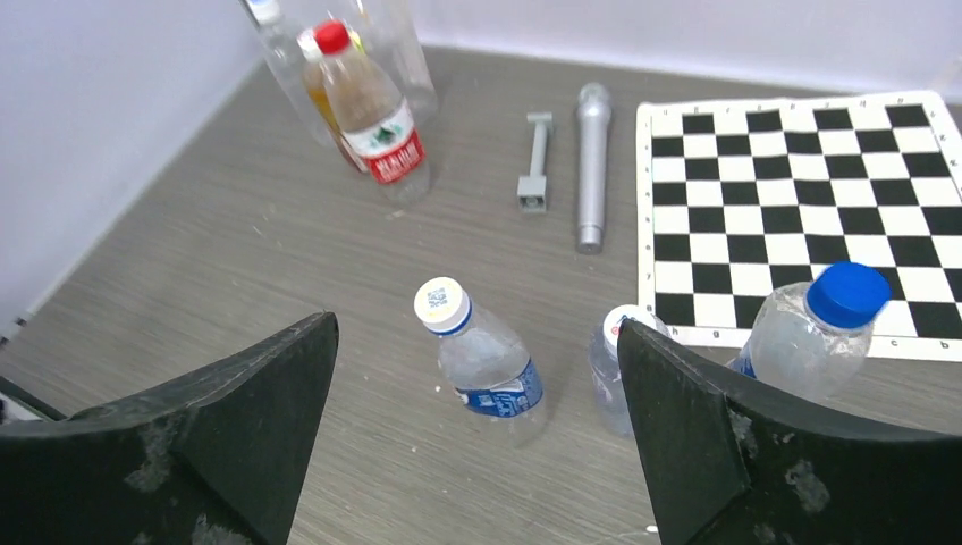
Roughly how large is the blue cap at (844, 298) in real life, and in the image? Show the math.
Actual size ≈ 3.2 cm
Endpoints: (827, 324), (867, 267)
Apparent size = sqrt((867 - 827)^2 + (324 - 267)^2) = 70 px
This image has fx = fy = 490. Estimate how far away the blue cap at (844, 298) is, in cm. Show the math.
Depth = focal length * actual size / apparent size = 490 * 3.2 / 70 = 22.4 cm
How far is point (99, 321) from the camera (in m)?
0.630
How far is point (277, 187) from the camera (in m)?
0.696
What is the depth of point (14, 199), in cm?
67.2
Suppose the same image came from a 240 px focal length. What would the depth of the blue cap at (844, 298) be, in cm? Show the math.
Depth = focal length * actual size / apparent size = 240 * 3.2 / 70 = 11.0 cm
